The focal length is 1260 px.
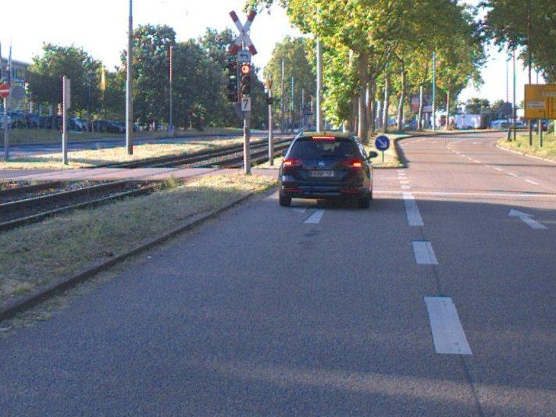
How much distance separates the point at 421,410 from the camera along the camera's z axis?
7.13 metres

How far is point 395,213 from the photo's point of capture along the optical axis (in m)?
23.4

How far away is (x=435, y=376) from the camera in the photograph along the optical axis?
8064 mm

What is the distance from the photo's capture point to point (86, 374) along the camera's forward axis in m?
7.95

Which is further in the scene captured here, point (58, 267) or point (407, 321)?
point (58, 267)

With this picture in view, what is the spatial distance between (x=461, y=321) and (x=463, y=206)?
15478 mm

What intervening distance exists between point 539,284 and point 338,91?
47926mm

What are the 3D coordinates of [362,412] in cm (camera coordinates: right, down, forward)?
(46, 106, 700)

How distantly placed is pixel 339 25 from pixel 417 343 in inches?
2052

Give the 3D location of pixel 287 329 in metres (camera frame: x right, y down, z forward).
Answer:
(0.07, 0.89, 9.86)

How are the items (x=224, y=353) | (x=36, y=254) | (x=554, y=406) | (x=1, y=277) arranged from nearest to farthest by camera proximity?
(x=554, y=406) → (x=224, y=353) → (x=1, y=277) → (x=36, y=254)

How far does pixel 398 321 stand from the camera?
34.1 ft

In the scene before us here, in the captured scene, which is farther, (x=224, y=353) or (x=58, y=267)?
(x=58, y=267)

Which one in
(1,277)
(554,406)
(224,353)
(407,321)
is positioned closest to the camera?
(554,406)

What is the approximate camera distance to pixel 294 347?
9.10m

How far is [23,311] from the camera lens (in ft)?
33.4

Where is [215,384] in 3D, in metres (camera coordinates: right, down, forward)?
(-0.38, 1.02, 7.75)

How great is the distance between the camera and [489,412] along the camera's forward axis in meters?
7.08

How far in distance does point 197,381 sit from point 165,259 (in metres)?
7.17

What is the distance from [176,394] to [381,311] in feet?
13.0

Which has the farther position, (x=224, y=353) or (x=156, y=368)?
(x=224, y=353)

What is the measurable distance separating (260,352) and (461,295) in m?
3.69

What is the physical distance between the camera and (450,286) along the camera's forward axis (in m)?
12.6
